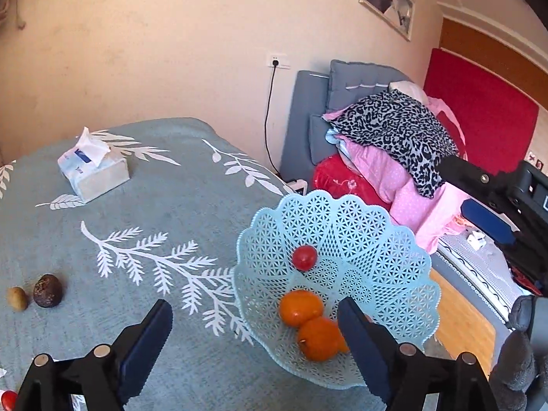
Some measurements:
Q1. Poking the pale blue lattice basket at column 370, row 259 so it moves away from the image's vertical centre line: left or right side? Format: JSON
A1. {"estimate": "left"}

Q2. Compared with the right side of the image, does the left side show less or more of the tissue pack at column 94, row 169? Format: JSON
A2. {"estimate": "more"}

Q3. To have a horizontal scan of the image reach the orange fruit at column 299, row 306 before the tissue pack at column 94, row 169, should it begin at the left or right edge? Format: JSON
A3. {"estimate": "right"}

Q4. If I'm setting the small red fruit at column 305, row 255 down, will it need more room than the tissue pack at column 94, row 169? Format: JSON
A4. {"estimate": "no"}

Q5. Would rotating the camera to the left push the pale blue lattice basket at column 370, row 259 further from the centre of view? Format: JSON
A5. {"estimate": "yes"}

